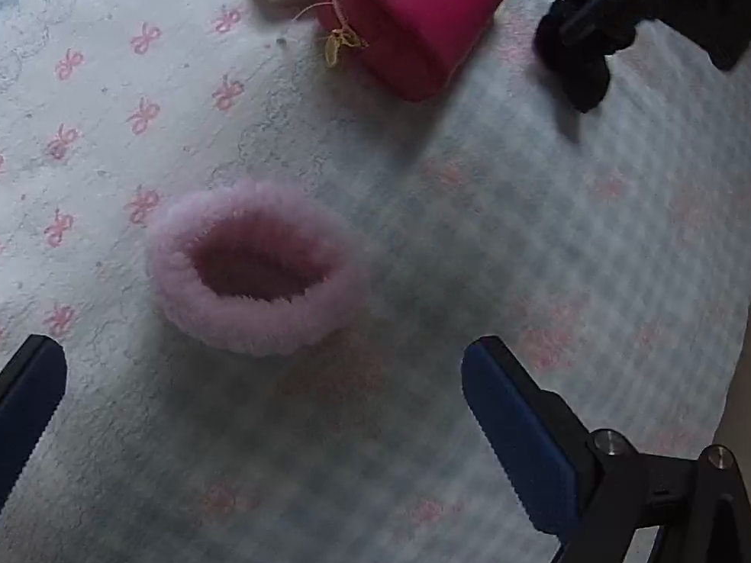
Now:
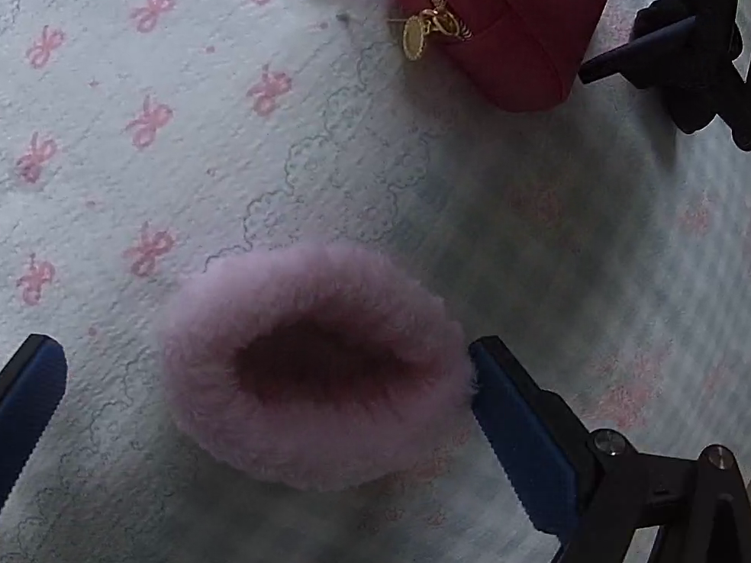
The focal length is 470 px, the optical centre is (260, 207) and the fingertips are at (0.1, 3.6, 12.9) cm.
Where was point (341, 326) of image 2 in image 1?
[273, 244]
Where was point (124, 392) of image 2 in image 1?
[121, 312]
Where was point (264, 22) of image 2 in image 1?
[224, 45]
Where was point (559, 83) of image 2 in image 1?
[438, 74]
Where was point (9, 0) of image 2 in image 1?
[40, 29]
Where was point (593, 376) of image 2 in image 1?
[506, 316]
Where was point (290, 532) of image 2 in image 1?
[251, 435]
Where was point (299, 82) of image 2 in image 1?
[249, 86]
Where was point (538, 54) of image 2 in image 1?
[421, 55]
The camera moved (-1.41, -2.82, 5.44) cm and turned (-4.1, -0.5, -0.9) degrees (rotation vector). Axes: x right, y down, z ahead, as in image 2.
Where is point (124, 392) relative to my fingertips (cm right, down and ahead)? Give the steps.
Same point in image 1: (121, 312)
Lens distortion: too large to triangulate
Depth ≈ 13.0 cm
Right of the camera ≈ -4.1 cm
Down from the camera ≈ 5.6 cm
Offset = (right, down, depth) − fingertips = (-4.1, 5.6, 13.0) − (0.1, 3.6, 12.9) = (-4.2, 2.0, 0.1) cm
Between the fingers? no
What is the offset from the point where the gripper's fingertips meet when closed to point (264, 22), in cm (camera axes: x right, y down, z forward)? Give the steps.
Same point in image 1: (224, 45)
Lens distortion: small
Corrected for the turn = (224, 45) rotated by (4.1, 0.5, 0.9) degrees = (230, 6)
Disparity in x = 230 − 264 = -34 px
Pixels from centre = 230 − 260 = -30 px
Depth = (focal length × move right − pixels from centre × move ahead) ÷ disparity = (470 × (-1.41) − (-30) × 5.44) ÷ (-34) = (-662.7 − (-163.2)) ÷ (-34) = -499.5 ÷ (-34) = 14.7 cm
Right of the camera ≈ 0.1 cm
Down from the camera ≈ -6.1 cm
Offset = (right, down, depth) − fingertips = (0.1, -6.1, 14.7) − (0.1, 3.6, 12.9) = (0.0, -9.7, 1.8) cm
Between the fingers? no
